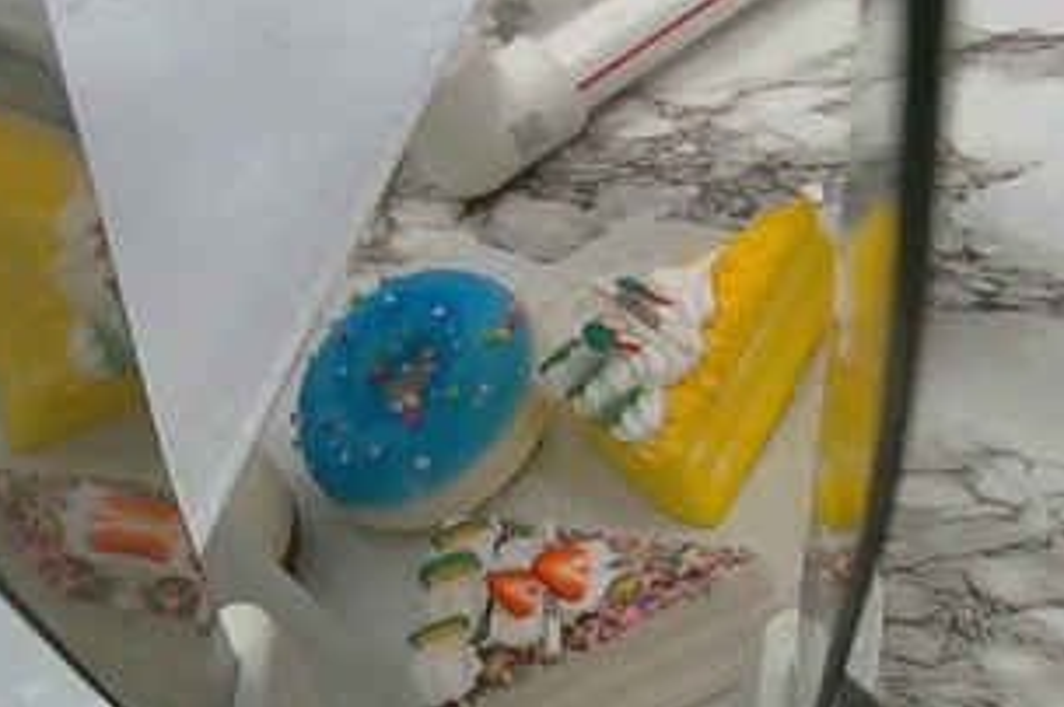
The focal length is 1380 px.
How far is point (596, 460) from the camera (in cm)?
32.5
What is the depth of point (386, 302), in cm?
33.9
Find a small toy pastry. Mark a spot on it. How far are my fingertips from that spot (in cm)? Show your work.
Where the fingertips would meet: at (527, 687), depth ≈ 14.9 cm
Small toy pastry: at (418, 418), depth ≈ 31.6 cm
Forward = object depth − fingertip depth = 31.6 − 14.9 = 16.7 cm
Right of the fingertips ≈ -3.2 cm
Down from the fingertips ≈ -4.0 cm
Straight-line distance = √(forward² + right² + down²) = √(16.7² + (-3.2)² + (-4.0)²) = 17.5 cm
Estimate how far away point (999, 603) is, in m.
0.275
